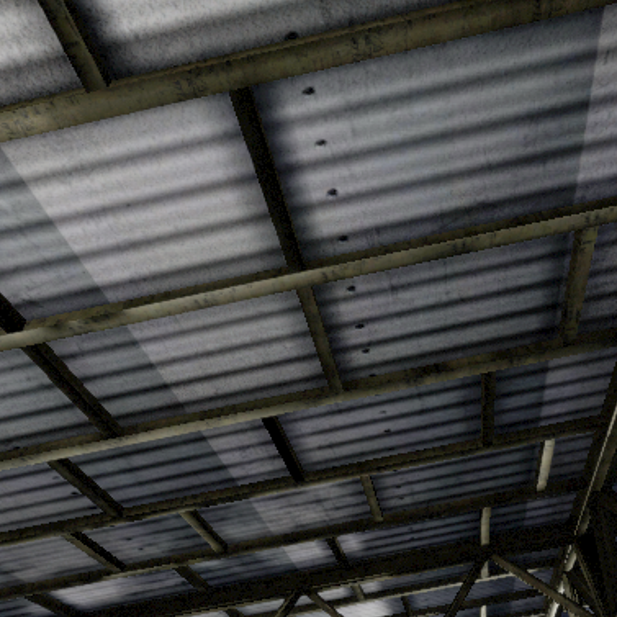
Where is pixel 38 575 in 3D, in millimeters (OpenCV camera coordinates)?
(-2400, 2409, 4761)

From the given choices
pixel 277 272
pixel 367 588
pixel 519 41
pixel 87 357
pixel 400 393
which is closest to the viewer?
pixel 519 41

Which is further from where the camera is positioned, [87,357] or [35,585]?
[35,585]

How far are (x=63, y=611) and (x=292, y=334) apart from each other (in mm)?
4345

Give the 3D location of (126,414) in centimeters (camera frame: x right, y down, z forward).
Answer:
(-111, 67, 332)

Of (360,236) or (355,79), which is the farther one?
(360,236)

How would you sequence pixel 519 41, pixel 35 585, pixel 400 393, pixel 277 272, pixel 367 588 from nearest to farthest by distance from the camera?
pixel 519 41, pixel 277 272, pixel 400 393, pixel 35 585, pixel 367 588

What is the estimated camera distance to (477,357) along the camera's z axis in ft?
10.2

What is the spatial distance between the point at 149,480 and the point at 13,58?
2795 millimetres

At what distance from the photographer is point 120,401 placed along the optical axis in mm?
3233

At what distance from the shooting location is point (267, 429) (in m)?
3.39

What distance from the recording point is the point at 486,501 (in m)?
4.31

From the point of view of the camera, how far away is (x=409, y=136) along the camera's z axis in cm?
221

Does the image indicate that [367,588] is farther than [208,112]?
Yes

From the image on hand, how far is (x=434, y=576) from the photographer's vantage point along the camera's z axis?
557 centimetres

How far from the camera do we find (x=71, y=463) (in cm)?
360

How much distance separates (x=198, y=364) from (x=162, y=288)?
0.56 m

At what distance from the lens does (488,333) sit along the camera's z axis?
300 cm

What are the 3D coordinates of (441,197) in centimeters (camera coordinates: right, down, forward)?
(61, -50, 240)

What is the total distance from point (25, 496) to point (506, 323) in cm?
354

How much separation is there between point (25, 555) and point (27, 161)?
12.1ft

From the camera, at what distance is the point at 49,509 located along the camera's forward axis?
13.2 feet

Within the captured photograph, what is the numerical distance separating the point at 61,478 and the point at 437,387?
268 centimetres
